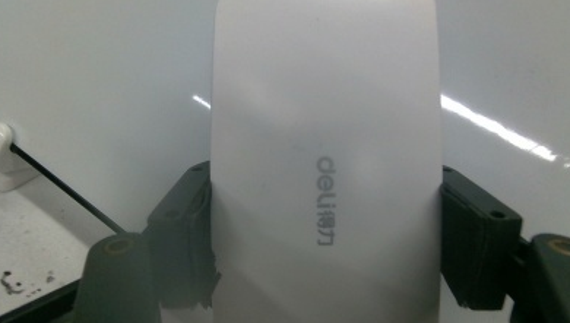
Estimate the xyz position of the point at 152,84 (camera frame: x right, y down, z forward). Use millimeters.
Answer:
(-53, -31, 129)

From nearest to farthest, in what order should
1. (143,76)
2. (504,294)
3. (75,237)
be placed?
(504,294)
(143,76)
(75,237)

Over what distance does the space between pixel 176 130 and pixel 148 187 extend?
0.026m

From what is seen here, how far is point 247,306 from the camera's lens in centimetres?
8.0

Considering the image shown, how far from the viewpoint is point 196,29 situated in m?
0.125

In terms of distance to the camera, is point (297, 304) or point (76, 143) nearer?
point (297, 304)

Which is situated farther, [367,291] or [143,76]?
[143,76]

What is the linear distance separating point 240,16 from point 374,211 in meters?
0.061

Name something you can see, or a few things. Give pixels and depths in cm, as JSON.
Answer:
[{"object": "white eraser", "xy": [325, 168], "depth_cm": 7.7}]

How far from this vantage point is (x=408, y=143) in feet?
0.260

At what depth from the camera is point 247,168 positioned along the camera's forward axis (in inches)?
3.08

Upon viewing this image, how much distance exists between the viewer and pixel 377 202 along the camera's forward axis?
3.03 inches

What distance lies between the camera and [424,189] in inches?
3.11

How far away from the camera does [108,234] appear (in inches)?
6.14

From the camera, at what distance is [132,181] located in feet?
0.428

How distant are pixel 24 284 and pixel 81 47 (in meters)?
0.103

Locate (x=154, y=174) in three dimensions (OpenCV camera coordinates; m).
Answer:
(-0.053, 0.005, 0.128)

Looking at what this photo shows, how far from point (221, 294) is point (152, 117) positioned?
80 millimetres
